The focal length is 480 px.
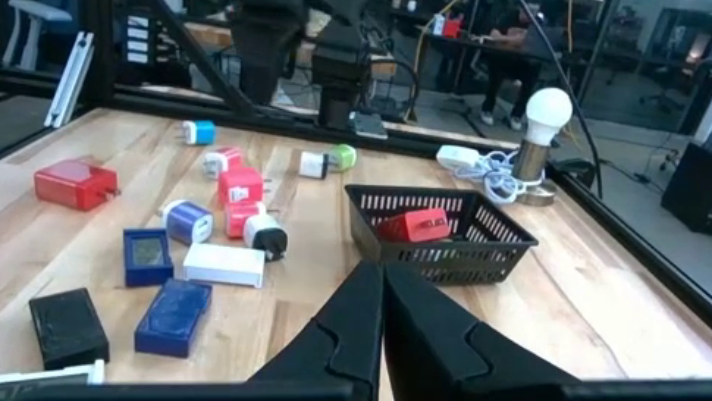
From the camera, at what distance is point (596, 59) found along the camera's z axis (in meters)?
4.311

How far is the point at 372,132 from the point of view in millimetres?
774

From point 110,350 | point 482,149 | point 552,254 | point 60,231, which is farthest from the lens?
point 482,149

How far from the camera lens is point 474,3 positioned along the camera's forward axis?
3.976m

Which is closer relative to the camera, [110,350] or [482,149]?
[110,350]

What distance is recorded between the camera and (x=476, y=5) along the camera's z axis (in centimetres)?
397.1

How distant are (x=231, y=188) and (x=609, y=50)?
465.6 centimetres

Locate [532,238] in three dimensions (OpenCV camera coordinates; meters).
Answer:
(0.159, 0.035, 0.434)

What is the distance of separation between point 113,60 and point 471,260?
0.589 metres

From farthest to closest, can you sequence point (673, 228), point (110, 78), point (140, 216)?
point (673, 228), point (110, 78), point (140, 216)

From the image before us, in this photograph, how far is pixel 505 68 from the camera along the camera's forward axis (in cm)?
418.1

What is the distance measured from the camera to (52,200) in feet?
1.457

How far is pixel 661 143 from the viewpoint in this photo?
14.060ft

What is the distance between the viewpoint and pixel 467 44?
4028mm

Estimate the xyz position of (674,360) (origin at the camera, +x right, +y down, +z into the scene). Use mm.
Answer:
(264, 133, 395)

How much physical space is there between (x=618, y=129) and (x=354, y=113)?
14.298 feet

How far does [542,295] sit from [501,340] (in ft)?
1.381

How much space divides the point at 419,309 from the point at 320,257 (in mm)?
369

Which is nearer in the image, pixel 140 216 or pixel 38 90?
pixel 140 216

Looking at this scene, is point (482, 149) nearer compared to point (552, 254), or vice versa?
point (552, 254)

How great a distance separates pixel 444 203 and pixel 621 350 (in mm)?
211

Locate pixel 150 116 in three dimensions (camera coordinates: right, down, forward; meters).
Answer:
(-0.313, -0.127, 0.722)

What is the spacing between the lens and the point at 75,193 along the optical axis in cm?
43.3
